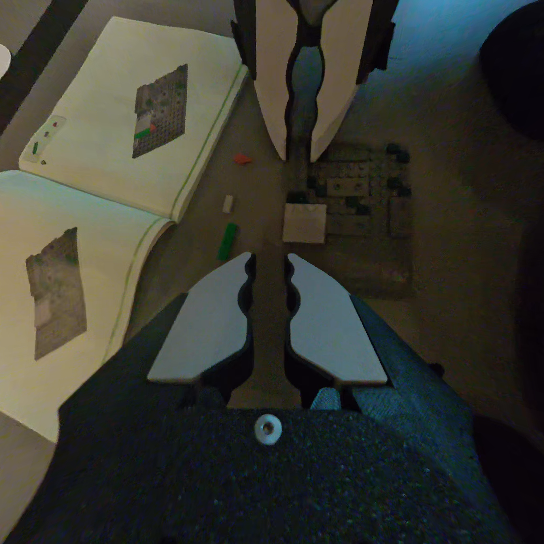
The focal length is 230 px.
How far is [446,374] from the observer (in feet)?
0.515

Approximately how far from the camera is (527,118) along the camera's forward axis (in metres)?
0.179

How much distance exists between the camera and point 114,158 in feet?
0.703

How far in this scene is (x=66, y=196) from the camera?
0.650ft

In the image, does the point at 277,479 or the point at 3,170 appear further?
the point at 3,170

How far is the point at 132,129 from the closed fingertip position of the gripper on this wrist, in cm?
19.9

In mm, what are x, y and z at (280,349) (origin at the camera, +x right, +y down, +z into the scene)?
(6, 58, 171)

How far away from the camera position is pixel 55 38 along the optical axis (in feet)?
0.844

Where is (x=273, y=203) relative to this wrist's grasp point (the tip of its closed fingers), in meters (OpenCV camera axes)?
(0.003, -0.049, 0.051)

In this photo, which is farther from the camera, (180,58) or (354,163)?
(180,58)

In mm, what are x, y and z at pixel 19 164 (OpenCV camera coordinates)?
(-245, -105, 222)

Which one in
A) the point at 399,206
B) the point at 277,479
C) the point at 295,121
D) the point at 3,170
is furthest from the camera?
the point at 3,170

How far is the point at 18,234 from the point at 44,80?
18.9 centimetres

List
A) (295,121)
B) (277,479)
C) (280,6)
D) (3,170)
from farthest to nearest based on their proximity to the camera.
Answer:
(3,170) → (295,121) → (280,6) → (277,479)

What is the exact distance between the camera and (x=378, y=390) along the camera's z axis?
6.1 centimetres

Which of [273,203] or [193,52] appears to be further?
[193,52]

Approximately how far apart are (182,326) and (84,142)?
252 millimetres

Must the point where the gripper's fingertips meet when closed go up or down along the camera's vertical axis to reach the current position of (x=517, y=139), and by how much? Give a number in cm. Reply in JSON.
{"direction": "up", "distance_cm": 9.8}

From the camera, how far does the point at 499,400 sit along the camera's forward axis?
151mm

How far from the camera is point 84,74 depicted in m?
0.240

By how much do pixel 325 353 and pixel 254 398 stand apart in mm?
120

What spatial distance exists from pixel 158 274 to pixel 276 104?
0.159 m

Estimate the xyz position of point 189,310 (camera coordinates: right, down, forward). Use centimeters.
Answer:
(-3.1, 1.4, 8.5)

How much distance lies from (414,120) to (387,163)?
1.96 inches

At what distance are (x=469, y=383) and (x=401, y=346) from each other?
5.26 inches

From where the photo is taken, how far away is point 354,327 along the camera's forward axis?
0.261 feet

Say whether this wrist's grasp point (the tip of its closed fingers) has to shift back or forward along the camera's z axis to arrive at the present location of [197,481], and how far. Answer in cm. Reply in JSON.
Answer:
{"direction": "back", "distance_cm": 10.2}
